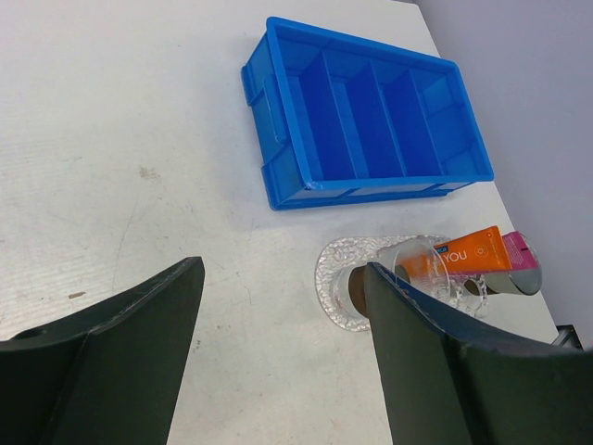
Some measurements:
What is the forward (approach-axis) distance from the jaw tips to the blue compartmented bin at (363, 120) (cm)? 36.1
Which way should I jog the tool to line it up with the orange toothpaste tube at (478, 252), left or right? right
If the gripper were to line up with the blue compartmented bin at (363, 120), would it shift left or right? right
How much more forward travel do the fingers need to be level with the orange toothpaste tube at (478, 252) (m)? 0.144
